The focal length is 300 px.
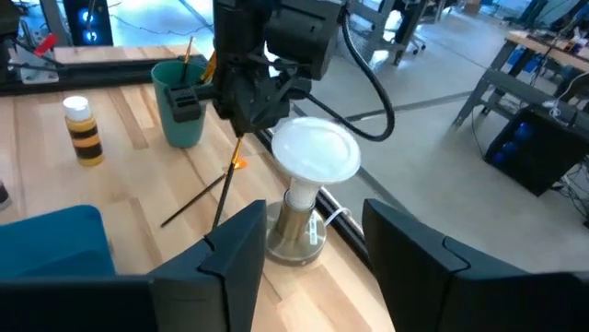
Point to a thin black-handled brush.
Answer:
(225, 188)

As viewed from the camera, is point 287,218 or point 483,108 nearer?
point 287,218

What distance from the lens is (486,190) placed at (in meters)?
2.09

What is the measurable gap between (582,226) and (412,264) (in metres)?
2.76

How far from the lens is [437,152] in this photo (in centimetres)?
234.5

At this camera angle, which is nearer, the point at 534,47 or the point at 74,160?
the point at 74,160

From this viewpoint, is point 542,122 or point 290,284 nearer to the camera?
point 290,284

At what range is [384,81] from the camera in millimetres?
3200

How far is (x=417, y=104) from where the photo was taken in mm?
2934

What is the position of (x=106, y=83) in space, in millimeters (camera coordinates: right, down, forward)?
(-366, -158, 583)

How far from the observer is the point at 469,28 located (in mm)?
5339

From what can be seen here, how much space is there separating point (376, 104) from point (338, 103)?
1.323 feet

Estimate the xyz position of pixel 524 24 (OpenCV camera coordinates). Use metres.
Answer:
(4.115, -2.465, 5.241)

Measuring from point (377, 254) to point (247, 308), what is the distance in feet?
0.14

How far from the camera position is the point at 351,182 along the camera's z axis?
1863 millimetres

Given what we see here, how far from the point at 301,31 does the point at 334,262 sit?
289 millimetres

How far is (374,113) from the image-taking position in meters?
2.61

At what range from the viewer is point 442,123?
274.3cm

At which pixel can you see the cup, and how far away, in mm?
[185,133], 486 mm
